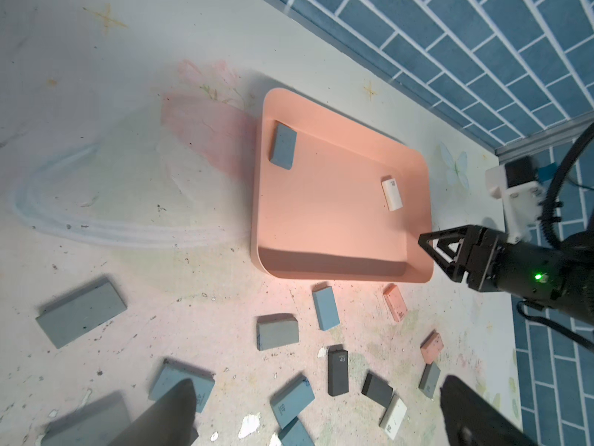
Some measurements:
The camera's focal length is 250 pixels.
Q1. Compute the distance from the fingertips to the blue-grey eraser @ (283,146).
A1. Roughly 250 millimeters.

